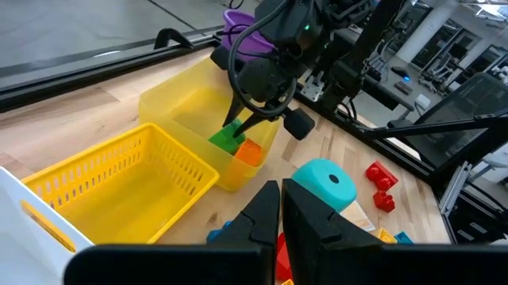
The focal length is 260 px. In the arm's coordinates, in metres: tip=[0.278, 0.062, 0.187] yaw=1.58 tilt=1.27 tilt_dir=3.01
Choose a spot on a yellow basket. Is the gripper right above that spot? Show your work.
Yellow basket: pixel (122, 189)
Spot straight below the gripper: below the image
Offset right in the image: about -0.091 m
Offset up in the image: about 0.128 m
Image right, in the arm's axes = (cos(yaw), sin(yaw)) = (cos(1.58), sin(1.58)) = (-0.009, 1.000)
Image up, in the arm's axes = (-sin(yaw), cos(yaw)) = (-1.000, -0.009)
Move = offset right * image right + offset up * image up = -0.091 * (-0.009, 1.000) + 0.128 * (-1.000, -0.009) = (-0.127, -0.092) m
Goal = tip + move = (0.278, 0.062) + (-0.127, -0.092) = (0.151, -0.030) m
Distance to move = sqrt((-0.127)^2 + (-0.092)^2) = 0.157 m
Lined up (within 0.02 m)? 0.157 >= 0.02, so no
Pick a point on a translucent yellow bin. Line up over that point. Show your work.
Translucent yellow bin: pixel (186, 104)
Spot straight below the gripper: below the image
Offset right in the image: about -0.063 m
Offset up in the image: about 0.345 m
Image right, in the arm's axes = (cos(yaw), sin(yaw)) = (cos(1.58), sin(1.58)) = (-0.009, 1.000)
Image up, in the arm's axes = (-sin(yaw), cos(yaw)) = (-1.000, -0.009)
Move = offset right * image right + offset up * image up = -0.063 * (-0.009, 1.000) + 0.345 * (-1.000, -0.009) = (-0.344, -0.066) m
Goal = tip + move = (0.278, 0.062) + (-0.344, -0.066) = (-0.066, -0.004) m
Distance to move = sqrt((-0.344)^2 + (-0.066)^2) = 0.350 m
Lined up already (within 0.02 m)? 0.350 >= 0.02, so no
